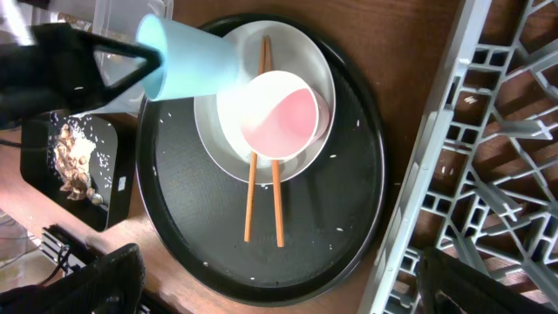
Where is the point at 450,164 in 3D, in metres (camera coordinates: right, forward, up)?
(0.165, 0.266, -0.008)

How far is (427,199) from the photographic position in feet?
0.887

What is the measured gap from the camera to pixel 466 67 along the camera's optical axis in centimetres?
17.8

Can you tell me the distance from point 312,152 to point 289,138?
0.068 m

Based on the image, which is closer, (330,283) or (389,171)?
(389,171)

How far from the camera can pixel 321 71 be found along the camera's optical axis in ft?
0.997

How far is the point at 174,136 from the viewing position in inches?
16.45

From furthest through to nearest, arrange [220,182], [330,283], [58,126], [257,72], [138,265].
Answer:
[58,126] → [220,182] → [257,72] → [330,283] → [138,265]

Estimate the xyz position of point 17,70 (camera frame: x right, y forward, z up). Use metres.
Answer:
(-0.190, 0.205, 0.063)

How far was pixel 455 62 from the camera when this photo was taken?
179 mm

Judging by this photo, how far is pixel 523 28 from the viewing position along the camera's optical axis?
233 mm

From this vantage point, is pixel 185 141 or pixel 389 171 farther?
pixel 185 141

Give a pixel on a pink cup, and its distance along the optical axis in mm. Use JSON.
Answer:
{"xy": [279, 118], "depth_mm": 266}

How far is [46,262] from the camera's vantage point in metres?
0.587

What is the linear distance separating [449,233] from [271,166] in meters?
0.199

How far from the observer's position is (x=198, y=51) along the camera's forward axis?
277mm

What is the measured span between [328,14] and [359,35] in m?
0.043

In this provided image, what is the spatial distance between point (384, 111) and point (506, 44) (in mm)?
111
